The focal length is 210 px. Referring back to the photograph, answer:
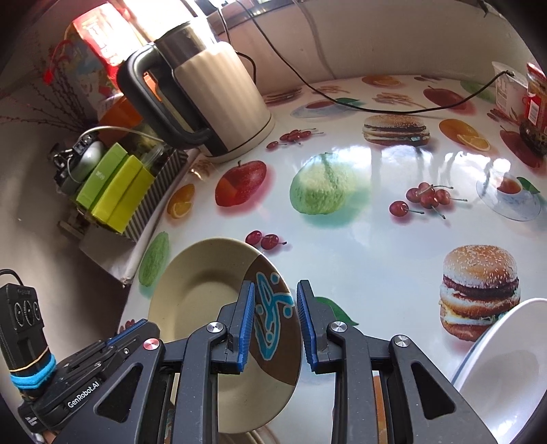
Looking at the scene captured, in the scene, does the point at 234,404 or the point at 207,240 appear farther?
the point at 207,240

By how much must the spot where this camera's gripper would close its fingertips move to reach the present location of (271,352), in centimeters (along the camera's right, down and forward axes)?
(-0.2, 3.2, -2.4)

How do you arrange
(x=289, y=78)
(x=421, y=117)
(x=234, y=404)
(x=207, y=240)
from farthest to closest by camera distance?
(x=289, y=78) → (x=421, y=117) → (x=207, y=240) → (x=234, y=404)

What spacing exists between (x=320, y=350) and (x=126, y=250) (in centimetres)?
42.8

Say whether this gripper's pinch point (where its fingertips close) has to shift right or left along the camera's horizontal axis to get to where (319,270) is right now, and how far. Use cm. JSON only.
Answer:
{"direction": "right", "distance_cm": 3.9}

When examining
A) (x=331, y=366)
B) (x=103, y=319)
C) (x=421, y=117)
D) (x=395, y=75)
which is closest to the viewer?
(x=331, y=366)

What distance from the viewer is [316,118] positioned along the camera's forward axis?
292 millimetres

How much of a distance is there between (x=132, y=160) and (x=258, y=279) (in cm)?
39.3

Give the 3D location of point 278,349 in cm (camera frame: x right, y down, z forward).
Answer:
(0.3, 6.5, 10.3)

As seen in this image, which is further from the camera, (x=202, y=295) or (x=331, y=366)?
(x=202, y=295)

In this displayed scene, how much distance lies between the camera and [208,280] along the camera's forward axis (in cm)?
15.4

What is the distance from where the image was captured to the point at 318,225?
0.198 meters

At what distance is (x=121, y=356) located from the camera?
0.108 metres

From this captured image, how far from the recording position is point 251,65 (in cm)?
36.1

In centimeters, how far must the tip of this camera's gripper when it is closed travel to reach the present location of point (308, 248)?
7.3

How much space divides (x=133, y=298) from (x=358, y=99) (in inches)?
19.42

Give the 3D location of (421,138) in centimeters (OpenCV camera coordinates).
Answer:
(18.4, -11.6, 19.3)

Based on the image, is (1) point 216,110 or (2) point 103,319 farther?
(2) point 103,319

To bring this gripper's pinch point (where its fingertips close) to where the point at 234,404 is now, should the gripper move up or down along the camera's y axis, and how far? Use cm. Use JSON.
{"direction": "down", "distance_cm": 7.5}

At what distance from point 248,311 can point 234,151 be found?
0.279m

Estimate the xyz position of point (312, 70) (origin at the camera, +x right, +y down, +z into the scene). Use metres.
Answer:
(0.084, -0.349, 0.349)

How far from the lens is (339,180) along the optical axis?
214mm

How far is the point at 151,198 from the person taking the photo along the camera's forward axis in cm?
36.2

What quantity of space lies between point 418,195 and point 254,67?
1.400 feet

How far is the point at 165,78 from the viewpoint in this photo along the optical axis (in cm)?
19.6

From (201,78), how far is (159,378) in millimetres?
304

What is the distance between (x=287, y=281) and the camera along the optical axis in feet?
0.602
